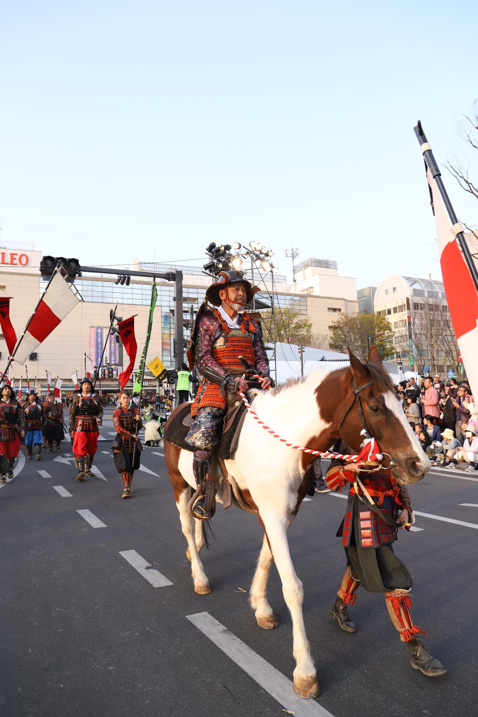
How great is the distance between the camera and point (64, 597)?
15.0ft

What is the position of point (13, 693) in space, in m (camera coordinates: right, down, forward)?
(-1.37, 2.03, 3.03)

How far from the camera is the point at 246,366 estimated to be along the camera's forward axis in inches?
172

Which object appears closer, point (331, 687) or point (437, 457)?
point (331, 687)

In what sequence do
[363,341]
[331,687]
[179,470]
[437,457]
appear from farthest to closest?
1. [363,341]
2. [437,457]
3. [179,470]
4. [331,687]

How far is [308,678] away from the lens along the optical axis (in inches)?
118

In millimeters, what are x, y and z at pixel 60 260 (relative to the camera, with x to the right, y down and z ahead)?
(-4913, -2708, 13727)

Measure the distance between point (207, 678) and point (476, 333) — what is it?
2671 millimetres

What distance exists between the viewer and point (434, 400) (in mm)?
14266

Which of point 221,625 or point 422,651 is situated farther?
point 221,625

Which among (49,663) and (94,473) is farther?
(94,473)

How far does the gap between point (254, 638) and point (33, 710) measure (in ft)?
5.06

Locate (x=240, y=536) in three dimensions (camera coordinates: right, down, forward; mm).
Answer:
(23, 2323, 6523)

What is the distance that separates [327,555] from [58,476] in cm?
872

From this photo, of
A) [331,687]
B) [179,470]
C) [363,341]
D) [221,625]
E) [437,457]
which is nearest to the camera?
[331,687]

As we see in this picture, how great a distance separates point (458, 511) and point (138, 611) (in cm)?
537

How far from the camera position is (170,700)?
2930mm

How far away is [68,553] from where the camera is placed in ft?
19.6

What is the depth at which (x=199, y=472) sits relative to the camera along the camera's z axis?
4.25 metres

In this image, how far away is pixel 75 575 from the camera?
516cm

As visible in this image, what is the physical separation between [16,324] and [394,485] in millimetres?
75930

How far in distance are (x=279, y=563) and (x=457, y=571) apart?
264 centimetres

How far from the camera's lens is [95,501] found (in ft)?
30.3
